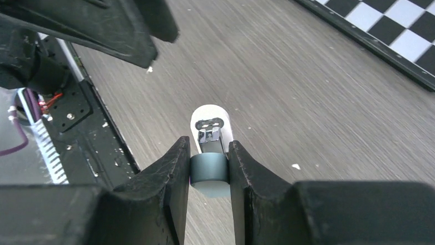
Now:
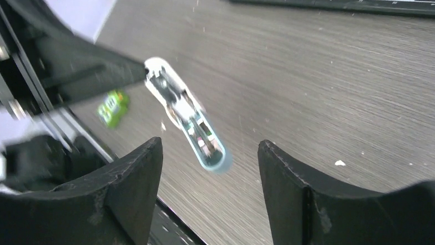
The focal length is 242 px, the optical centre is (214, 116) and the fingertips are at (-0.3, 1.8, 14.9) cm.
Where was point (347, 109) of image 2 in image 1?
[322, 127]
